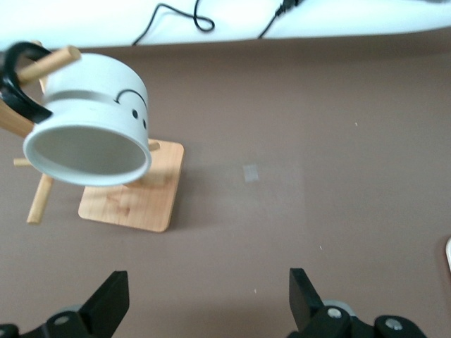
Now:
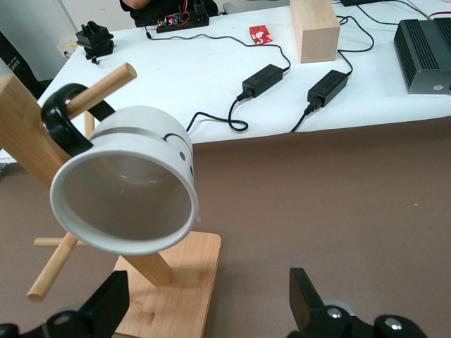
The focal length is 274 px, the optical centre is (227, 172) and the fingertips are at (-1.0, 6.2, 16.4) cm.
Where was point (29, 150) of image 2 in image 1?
out of view
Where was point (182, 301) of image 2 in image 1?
[151, 199]
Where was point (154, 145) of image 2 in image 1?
[107, 111]
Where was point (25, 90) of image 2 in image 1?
out of view
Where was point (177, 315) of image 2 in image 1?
[148, 209]
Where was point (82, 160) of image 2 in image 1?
[45, 130]
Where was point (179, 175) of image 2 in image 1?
[132, 139]
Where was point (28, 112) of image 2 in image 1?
out of view
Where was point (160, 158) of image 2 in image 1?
[113, 127]
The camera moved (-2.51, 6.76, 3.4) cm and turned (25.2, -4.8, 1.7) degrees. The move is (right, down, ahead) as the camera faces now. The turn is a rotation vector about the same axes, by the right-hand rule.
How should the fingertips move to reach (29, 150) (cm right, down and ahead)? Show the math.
In image 1: out of view, so can't triangulate
Estimated depth ≈ 17.9 cm
Right of the camera ≈ -13.1 cm
Down from the camera ≈ -1.4 cm
Offset = (right, down, depth) - fingertips = (-13.1, -1.4, 17.9) - (-1.0, 6.2, 16.4) = (-12.1, -7.6, 1.5) cm
Between the fingers? no
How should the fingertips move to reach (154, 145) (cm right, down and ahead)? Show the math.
In image 1: (107, 111)
Lens distortion: small
Corrected for the turn = (107, 111) rotated by (-25.2, 4.8, -1.7) degrees = (133, 237)
Parallax in y = 237 - 145 = 92 px
Pixels from centre = 237 - 172 = 65 px
Depth = (focal length * move down - pixels from centre * move ahead) / parallax = (274 * 6.76 - 65 * 3.4) / 92 = (1852.24 - 221) / 92 = 1631.24 / 92 = 17.7 cm
Right of the camera = (x - centre x) * depth / focal length = (154 - 227) * 17.7 / 274 = -4.7 cm
Down from the camera = (y - centre y) * depth / focal length = (145 - 172) * 17.7 / 274 = -1.7 cm
Offset = (right, down, depth) - fingertips = (-4.7, -1.7, 17.7) - (-1.0, 6.2, 16.4) = (-3.7, -7.9, 1.3) cm
Between the fingers? no
